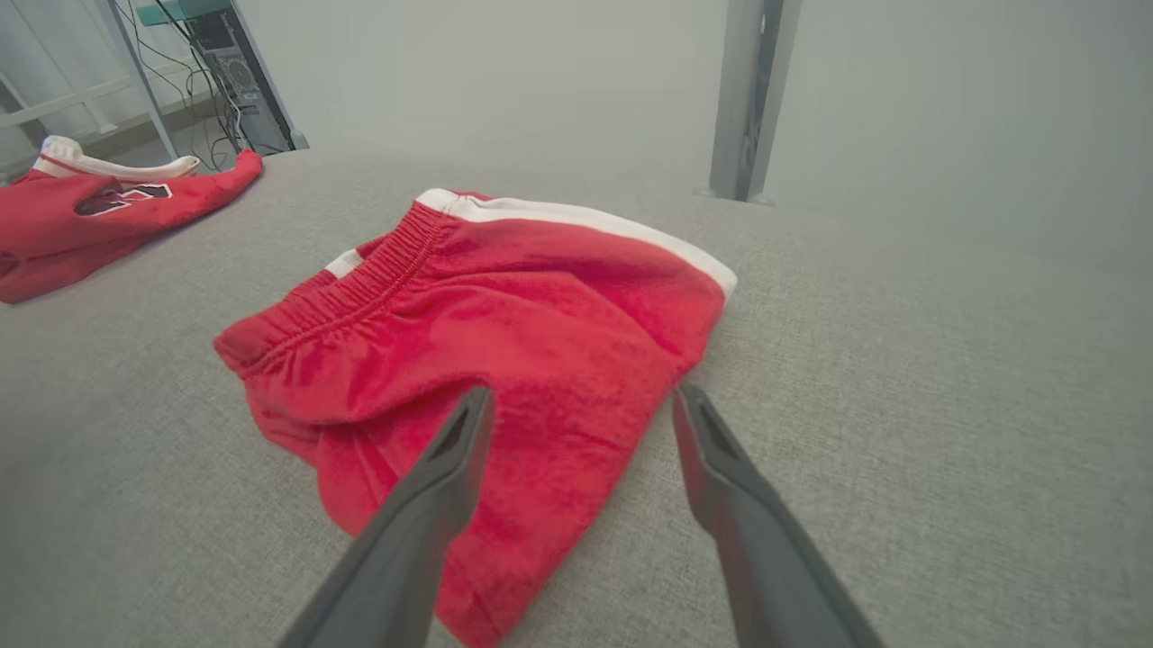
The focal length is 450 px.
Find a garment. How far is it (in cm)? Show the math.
Pixel: (538, 300)
Edge pixels: (332, 517), (616, 217)
Size in pixels = sqrt((616 - 332)^2 + (517 - 217)^2) = 413 px
Actual size ≈ 15.1 cm
Depth = focal length * actual size / size in pixels = 450 * 15.1 / 413 = 16.5 cm
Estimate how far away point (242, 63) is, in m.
1.318
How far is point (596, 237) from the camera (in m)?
0.179
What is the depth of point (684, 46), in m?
0.522
